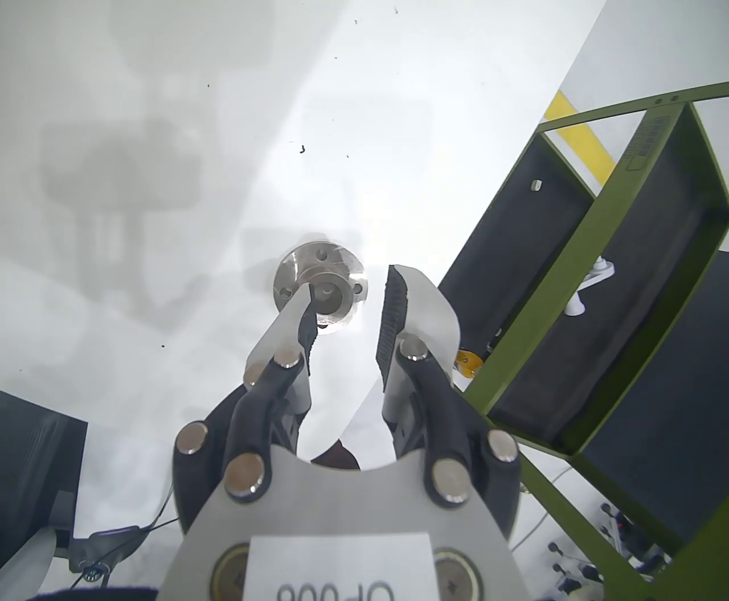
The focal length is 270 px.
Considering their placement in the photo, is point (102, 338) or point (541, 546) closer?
point (102, 338)

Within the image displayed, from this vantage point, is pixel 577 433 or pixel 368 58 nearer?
pixel 368 58

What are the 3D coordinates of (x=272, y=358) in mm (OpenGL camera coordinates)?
(-27, -22, -85)

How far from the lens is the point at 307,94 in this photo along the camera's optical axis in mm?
139

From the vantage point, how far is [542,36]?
6.24 inches

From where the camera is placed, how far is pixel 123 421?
164 millimetres

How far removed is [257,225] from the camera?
151 millimetres

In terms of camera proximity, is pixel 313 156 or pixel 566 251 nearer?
pixel 313 156

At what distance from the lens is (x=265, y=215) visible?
151mm

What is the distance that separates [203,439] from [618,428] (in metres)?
0.800

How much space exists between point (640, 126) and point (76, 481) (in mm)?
1196

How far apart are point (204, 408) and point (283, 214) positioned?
136 millimetres

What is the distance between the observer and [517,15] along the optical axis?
0.497 feet

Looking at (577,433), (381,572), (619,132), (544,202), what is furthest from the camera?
(619,132)

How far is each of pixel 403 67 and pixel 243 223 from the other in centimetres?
12.4

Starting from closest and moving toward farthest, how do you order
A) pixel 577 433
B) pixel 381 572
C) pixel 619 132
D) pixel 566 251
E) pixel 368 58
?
pixel 381 572, pixel 368 58, pixel 566 251, pixel 577 433, pixel 619 132

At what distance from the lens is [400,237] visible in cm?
17.4

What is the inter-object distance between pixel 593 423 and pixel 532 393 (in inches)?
7.47

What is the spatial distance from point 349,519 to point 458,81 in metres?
0.206

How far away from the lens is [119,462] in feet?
1.507

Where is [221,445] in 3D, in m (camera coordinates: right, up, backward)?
(-0.035, -0.040, -0.067)

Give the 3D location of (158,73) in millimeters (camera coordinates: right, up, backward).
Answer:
(-94, 101, -120)

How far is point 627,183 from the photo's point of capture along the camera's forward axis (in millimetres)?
414
